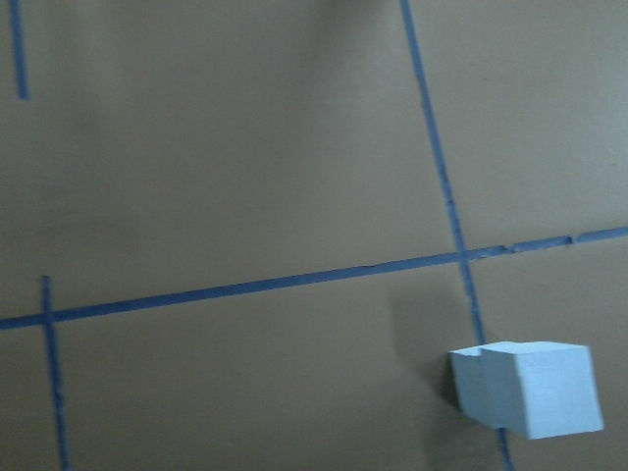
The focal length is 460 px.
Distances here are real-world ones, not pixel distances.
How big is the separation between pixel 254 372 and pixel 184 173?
0.657 ft

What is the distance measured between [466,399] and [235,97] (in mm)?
369

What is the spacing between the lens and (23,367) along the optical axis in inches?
15.69

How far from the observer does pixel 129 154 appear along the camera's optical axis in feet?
1.43

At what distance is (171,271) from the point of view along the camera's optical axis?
42.6cm

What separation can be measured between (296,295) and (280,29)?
275mm

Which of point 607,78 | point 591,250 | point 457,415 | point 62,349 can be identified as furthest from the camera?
point 607,78

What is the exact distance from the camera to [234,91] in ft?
1.50

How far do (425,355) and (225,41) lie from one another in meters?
0.37

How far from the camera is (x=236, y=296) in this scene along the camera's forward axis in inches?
16.94

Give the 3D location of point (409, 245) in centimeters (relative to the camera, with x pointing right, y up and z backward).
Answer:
(9.6, -0.8, -46.0)

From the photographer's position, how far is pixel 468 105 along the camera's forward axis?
1.610 ft

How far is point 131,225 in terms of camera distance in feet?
1.40

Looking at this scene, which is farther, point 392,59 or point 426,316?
point 392,59

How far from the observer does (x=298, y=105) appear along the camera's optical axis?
1.527 feet

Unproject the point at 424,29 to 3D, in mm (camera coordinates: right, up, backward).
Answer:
(120, 227, -497)

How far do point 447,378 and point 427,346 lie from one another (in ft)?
0.12

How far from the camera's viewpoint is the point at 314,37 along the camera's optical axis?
47.8cm

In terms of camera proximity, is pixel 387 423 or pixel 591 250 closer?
pixel 387 423

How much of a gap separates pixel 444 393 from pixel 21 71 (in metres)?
0.51

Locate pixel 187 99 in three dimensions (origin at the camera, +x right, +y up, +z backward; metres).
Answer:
(-0.125, 0.137, -0.451)

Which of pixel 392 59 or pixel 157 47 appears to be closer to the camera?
pixel 157 47

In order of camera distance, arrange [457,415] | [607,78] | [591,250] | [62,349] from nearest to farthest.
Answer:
1. [62,349]
2. [457,415]
3. [591,250]
4. [607,78]
